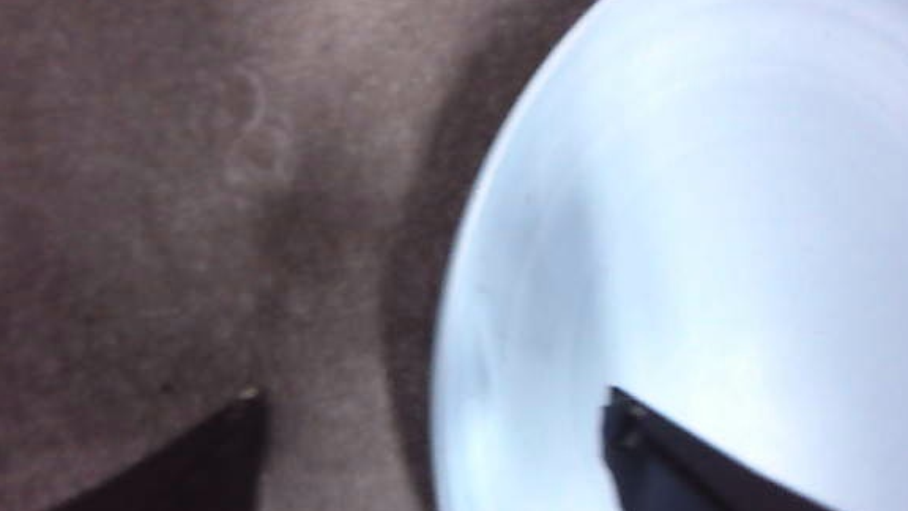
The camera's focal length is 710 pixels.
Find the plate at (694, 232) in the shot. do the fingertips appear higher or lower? lower
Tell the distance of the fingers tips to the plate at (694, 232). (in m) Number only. 0.089
